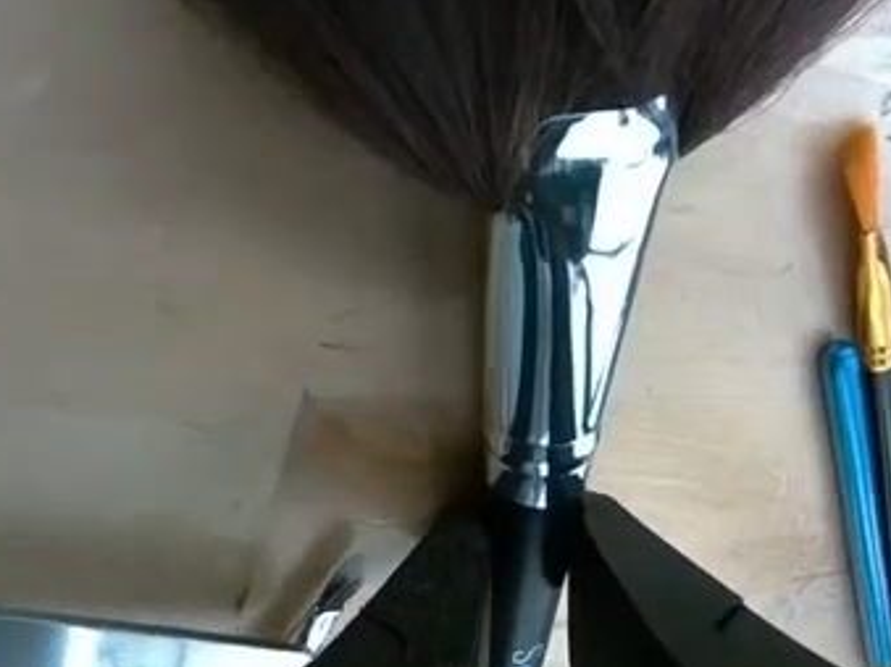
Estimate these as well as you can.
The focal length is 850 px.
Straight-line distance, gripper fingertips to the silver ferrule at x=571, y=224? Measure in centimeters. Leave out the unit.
5
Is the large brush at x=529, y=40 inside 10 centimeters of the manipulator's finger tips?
Yes
